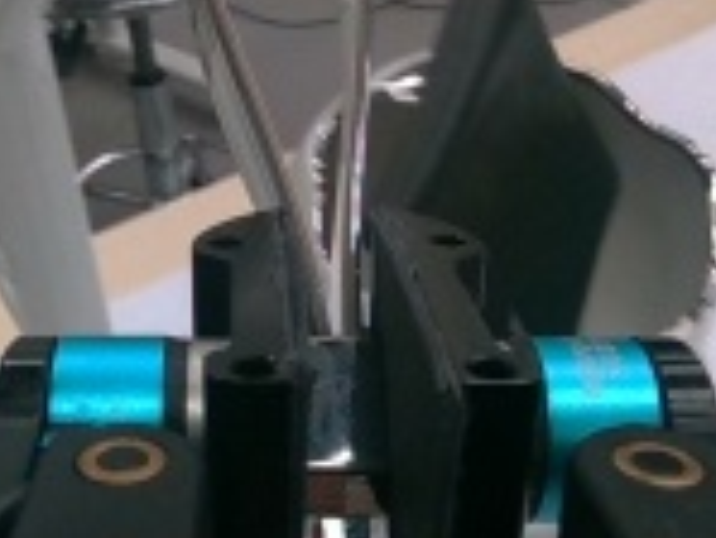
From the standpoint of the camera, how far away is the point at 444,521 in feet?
0.269

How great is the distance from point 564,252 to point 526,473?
24.8cm

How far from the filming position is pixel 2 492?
7.5 centimetres

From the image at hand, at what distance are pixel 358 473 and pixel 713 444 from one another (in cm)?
3.1

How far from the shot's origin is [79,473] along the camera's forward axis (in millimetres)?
69

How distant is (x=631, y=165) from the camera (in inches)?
13.80

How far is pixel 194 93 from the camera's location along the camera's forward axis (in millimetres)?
1863

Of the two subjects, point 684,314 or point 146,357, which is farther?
point 684,314

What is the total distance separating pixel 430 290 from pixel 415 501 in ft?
0.060

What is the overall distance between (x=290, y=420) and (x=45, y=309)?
0.160m

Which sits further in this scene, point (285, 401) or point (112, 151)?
point (112, 151)

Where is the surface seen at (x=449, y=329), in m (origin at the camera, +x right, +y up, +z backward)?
(0.007, -0.005, -0.087)

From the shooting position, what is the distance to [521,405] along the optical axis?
8.0cm

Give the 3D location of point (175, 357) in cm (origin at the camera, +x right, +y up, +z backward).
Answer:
(-1.6, -0.7, -8.7)

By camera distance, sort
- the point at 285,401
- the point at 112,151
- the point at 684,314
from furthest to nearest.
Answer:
1. the point at 112,151
2. the point at 684,314
3. the point at 285,401

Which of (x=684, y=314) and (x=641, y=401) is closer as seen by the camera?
(x=641, y=401)

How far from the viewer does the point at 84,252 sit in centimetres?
22.5

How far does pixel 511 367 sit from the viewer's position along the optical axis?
0.268ft

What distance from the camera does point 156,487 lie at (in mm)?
68

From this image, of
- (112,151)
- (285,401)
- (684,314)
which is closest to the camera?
(285,401)

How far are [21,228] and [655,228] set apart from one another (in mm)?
207

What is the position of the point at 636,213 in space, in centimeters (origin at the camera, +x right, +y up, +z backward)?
(8.8, 1.8, -34.8)
